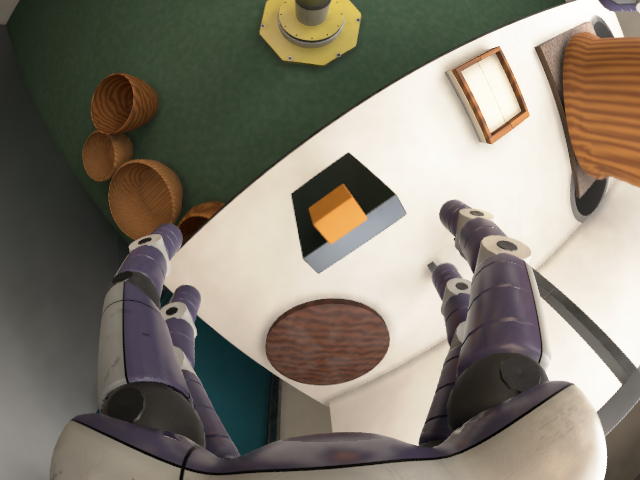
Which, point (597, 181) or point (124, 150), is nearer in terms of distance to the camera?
point (597, 181)

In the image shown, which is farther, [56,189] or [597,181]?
[56,189]

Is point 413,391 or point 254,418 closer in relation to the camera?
point 413,391

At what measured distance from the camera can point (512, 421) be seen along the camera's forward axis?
0.03 m

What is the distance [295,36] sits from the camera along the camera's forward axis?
3.422 ft

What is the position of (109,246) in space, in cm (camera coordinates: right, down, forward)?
(-152.9, 4.7, 142.9)

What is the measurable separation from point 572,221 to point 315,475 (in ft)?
4.30

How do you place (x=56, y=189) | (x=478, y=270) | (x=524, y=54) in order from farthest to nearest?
(x=56, y=189), (x=524, y=54), (x=478, y=270)

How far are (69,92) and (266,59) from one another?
1.63 m

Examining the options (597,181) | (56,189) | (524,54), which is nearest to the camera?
(524,54)

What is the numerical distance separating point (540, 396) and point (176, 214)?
1560mm

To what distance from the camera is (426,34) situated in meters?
1.17

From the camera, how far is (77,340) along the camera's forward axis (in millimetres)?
874

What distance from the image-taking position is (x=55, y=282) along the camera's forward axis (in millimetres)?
900

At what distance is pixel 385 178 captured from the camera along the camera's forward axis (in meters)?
0.63

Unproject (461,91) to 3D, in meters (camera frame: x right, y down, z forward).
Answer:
(0.360, -0.378, 0.508)

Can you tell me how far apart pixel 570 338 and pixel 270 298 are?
1032mm

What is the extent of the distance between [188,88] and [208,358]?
1.72 meters

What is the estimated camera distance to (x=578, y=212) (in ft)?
2.32

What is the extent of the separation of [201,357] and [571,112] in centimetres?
217.1

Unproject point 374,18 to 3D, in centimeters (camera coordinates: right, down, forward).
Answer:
(33.0, -134.2, 112.4)

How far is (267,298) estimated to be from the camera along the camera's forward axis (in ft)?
2.49

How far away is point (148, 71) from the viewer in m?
1.14
